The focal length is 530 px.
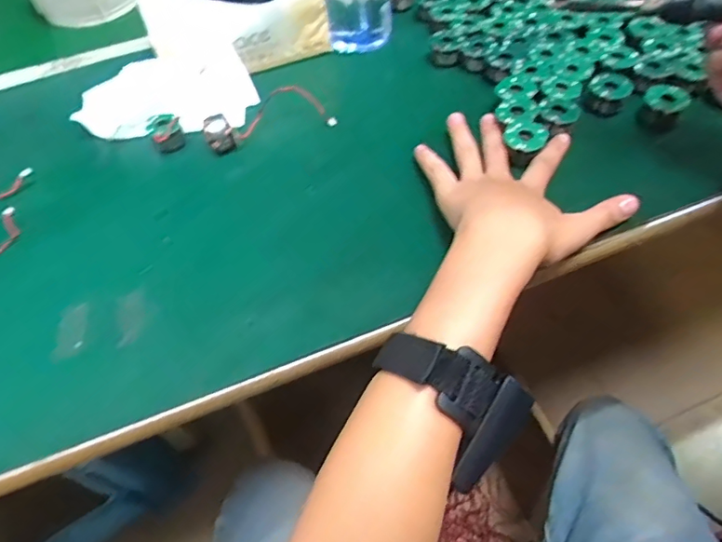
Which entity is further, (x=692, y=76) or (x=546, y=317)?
(x=546, y=317)

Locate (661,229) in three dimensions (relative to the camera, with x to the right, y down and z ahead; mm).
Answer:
(217, -30, 383)

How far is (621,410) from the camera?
656mm

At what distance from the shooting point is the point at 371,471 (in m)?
0.250

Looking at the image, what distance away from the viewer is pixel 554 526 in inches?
21.53

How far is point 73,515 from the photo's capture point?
0.852 m

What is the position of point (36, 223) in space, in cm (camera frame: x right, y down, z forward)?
(-25.0, -3.7, 40.9)

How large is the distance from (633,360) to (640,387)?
80 millimetres

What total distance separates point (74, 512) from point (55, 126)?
0.670 m

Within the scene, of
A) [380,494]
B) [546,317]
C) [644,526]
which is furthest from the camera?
[546,317]

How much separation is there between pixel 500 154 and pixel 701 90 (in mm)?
196

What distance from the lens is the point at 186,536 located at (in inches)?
37.69

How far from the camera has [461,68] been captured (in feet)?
1.606

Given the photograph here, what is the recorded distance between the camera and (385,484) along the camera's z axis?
0.245m

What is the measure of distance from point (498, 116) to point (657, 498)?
39.1 cm

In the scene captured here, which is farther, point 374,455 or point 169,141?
point 169,141

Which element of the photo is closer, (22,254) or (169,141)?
(22,254)

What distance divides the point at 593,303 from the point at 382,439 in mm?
916

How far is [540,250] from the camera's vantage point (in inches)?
12.37

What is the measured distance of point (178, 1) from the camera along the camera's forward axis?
1.521 feet

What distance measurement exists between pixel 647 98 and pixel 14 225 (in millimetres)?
509

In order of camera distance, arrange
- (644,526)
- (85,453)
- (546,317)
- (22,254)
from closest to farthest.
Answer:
(85,453), (22,254), (644,526), (546,317)

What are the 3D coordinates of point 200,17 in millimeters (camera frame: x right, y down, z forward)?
(-141, -223, 468)
